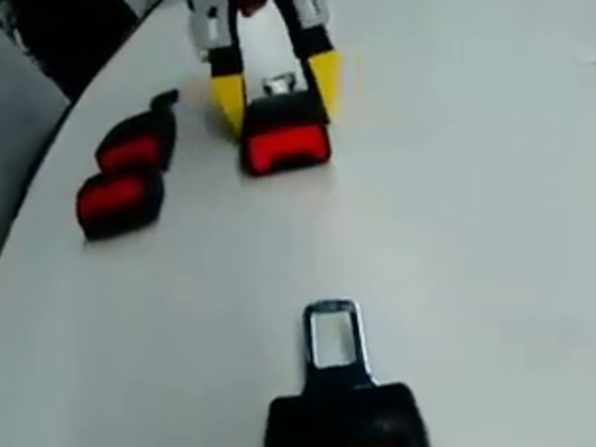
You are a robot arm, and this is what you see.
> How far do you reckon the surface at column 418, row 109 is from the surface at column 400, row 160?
7.1 cm.
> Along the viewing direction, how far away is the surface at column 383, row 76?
33.8 cm.
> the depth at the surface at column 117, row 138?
26.1 cm.
